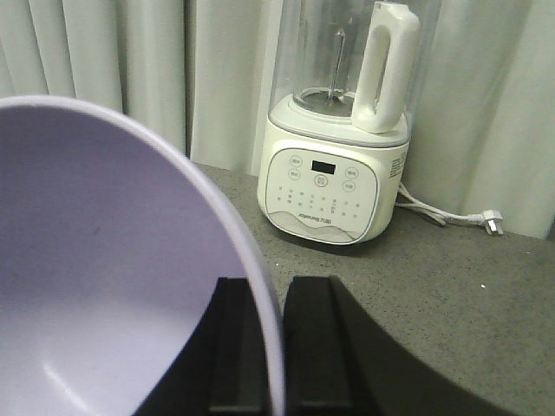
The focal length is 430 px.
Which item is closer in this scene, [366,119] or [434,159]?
[366,119]

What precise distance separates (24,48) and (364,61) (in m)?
0.65

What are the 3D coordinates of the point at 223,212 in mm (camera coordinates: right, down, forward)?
(-12, 4, 96)

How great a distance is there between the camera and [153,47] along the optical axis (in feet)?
2.44

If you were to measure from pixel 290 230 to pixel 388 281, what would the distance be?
146 mm

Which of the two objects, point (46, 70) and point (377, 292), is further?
point (46, 70)

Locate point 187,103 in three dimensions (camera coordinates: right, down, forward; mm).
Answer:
(-164, -166, 791)

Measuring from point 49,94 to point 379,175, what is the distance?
0.67m

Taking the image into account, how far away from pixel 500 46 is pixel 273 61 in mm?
331

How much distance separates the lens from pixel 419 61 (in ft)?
1.73

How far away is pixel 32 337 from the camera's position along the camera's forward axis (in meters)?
0.16

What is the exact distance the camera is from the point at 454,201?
0.71 metres

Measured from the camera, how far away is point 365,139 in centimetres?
53.3

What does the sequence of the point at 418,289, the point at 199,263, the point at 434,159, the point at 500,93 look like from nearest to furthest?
the point at 199,263 < the point at 418,289 < the point at 500,93 < the point at 434,159

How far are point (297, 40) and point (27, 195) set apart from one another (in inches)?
19.70

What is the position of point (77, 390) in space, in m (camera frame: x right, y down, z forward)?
(-0.071, 0.070, 0.154)

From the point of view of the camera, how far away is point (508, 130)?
2.150 feet

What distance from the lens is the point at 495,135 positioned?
2.180 ft

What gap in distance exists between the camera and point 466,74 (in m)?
0.63

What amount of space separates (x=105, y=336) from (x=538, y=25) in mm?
671

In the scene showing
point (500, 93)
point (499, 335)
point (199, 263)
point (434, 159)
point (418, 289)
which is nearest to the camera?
point (199, 263)

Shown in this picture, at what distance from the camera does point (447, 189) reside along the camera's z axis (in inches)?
27.84

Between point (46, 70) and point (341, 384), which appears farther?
point (46, 70)
